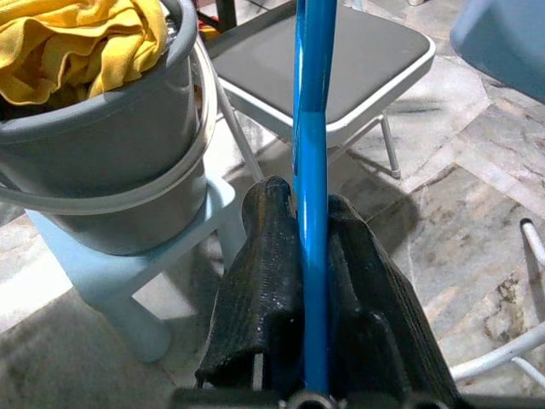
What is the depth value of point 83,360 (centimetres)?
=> 73.9 centimetres
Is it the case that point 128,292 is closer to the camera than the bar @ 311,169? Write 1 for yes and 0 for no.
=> 0
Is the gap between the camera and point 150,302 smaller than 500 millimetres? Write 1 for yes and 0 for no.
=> 0
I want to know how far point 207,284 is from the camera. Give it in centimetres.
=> 82.5 centimetres
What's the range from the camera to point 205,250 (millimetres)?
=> 872 millimetres
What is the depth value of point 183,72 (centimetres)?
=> 36.6 centimetres
